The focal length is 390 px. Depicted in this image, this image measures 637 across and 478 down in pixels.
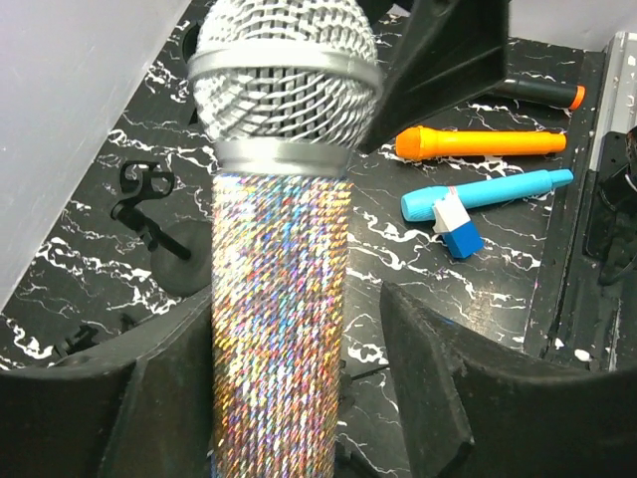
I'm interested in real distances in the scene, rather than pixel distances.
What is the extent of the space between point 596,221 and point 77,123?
0.777 metres

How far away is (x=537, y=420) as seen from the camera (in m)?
0.052

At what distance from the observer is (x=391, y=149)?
0.596 meters

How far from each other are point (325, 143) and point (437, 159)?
52.7 centimetres

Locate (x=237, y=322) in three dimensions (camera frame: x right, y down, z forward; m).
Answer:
(-0.019, 0.021, 0.103)

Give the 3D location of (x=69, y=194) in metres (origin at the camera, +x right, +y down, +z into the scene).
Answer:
(-0.395, -0.078, 0.630)

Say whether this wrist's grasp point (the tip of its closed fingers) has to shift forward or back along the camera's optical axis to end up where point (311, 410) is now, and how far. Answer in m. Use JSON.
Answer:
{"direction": "back", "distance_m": 0.043}

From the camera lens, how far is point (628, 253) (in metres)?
0.500

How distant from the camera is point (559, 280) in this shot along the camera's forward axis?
0.508 m

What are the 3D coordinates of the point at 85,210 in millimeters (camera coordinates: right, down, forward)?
(-362, -51, 620)

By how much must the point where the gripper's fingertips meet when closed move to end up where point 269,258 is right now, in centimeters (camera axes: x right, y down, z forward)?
(-0.9, -1.4, -5.0)

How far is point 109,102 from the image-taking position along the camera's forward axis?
0.652 metres

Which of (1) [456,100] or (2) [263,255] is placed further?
(1) [456,100]

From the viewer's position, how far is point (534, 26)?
639 mm

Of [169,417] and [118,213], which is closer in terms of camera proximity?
[169,417]

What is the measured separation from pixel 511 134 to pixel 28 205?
0.711m

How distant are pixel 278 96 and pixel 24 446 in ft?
0.258

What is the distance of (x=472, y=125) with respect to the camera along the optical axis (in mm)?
596

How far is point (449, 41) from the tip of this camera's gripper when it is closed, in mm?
127

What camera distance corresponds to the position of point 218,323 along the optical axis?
108mm

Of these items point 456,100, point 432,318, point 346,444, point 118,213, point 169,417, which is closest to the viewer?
point 169,417

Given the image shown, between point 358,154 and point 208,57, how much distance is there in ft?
1.717

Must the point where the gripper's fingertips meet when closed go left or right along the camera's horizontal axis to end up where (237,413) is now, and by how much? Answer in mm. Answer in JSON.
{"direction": "left", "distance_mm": 18}

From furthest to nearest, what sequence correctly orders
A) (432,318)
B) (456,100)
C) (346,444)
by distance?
1. (346,444)
2. (456,100)
3. (432,318)

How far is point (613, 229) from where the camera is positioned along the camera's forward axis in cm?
51.4

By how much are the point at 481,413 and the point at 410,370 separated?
0.042 meters

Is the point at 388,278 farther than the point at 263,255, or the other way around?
the point at 388,278
